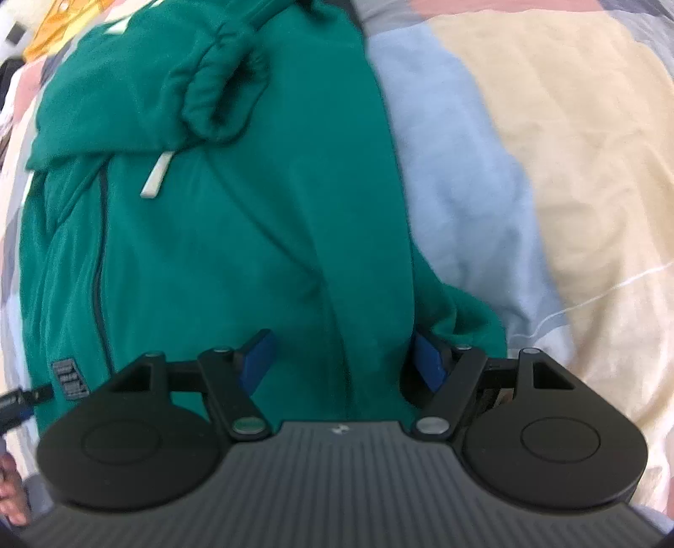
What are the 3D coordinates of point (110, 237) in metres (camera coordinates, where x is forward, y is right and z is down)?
(0.198, -0.186, -0.018)

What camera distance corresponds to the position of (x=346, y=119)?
169 millimetres

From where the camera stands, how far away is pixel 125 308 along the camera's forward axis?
18.3 cm

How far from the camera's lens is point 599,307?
4.80 inches

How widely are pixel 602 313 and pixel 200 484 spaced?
0.178m

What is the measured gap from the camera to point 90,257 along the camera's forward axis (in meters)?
0.205

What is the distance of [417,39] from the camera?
0.192 meters

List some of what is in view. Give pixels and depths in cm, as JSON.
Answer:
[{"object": "loose cuff", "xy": [219, 100], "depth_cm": 19.4}]

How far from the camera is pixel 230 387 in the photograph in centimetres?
7.1

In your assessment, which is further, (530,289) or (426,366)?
(530,289)

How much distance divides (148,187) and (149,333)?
0.347 feet

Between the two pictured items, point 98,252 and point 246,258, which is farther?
point 98,252

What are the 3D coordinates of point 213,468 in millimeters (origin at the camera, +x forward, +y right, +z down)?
(43, -23, 37)

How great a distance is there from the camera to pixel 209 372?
3.04 inches

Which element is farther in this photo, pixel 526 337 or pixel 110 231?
pixel 110 231

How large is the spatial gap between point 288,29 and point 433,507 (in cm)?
27.1

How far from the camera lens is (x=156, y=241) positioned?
190 millimetres

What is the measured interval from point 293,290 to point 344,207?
0.167 ft
